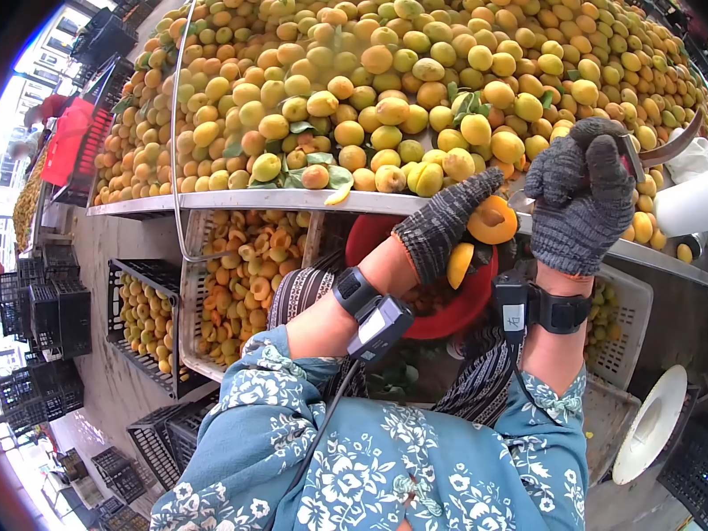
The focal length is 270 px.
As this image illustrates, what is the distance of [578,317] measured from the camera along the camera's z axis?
0.172 meters

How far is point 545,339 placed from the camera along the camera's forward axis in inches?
8.00

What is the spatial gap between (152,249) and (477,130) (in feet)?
3.974

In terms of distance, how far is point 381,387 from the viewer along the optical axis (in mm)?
755

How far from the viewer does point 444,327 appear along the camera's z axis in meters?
0.516

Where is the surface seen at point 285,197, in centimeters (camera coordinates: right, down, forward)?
(-9.3, -9.1, 35.1)

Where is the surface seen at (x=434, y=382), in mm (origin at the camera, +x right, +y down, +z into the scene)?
(246, 364, 765)

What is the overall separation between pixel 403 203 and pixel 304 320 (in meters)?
0.182

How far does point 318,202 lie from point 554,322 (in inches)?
11.79

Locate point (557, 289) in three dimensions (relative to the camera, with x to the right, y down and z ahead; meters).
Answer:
(0.171, 0.018, 0.183)

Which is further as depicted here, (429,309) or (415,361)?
(415,361)

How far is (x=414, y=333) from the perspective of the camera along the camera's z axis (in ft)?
1.681

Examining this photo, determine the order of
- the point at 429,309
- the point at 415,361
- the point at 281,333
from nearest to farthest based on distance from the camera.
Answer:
the point at 281,333
the point at 429,309
the point at 415,361

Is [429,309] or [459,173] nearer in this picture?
[459,173]

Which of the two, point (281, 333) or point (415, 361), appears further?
point (415, 361)

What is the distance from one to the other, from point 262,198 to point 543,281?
1.155 feet

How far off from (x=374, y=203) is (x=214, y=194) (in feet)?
0.822

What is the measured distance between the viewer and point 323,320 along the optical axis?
0.898 ft

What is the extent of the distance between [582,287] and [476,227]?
0.118 m

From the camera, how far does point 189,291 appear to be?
620 millimetres

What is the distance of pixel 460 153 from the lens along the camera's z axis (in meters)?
0.292

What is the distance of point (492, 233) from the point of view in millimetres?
239

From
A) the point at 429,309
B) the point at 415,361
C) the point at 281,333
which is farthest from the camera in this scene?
the point at 415,361
